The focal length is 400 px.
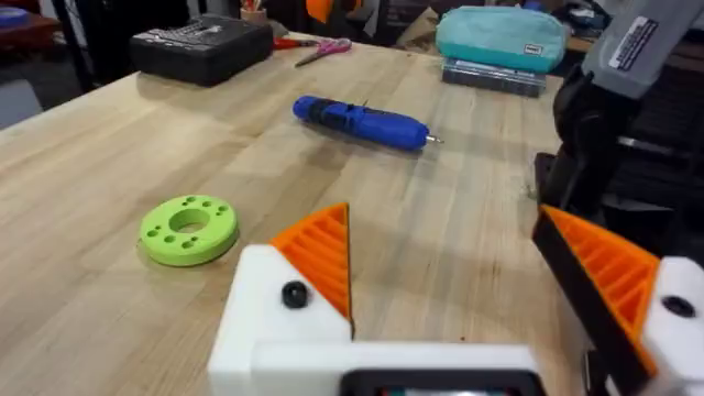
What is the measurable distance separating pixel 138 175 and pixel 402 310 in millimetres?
352

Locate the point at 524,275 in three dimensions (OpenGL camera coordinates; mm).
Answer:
(171, -72, -391)

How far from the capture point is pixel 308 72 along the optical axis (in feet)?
2.594

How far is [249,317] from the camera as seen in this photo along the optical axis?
0.398 feet

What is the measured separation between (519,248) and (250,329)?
0.369m

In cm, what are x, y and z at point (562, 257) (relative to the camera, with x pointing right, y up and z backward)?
(10.1, -2.6, -18.9)

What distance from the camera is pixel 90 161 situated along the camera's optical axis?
0.499 metres

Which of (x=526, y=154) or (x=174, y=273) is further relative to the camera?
(x=526, y=154)

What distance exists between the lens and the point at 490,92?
2.504 ft

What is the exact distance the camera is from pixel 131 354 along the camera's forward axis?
0.983 feet

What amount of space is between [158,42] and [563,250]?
731mm

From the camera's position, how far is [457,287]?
1.223 feet

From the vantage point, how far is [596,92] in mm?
379

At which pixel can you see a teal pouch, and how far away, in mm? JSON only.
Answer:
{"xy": [501, 34], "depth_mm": 740}

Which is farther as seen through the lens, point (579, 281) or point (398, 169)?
point (398, 169)

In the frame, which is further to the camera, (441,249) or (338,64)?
(338,64)

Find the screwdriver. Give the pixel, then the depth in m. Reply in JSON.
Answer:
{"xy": [358, 119], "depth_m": 0.562}

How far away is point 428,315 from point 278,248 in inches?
8.92

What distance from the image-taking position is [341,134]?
0.596 metres
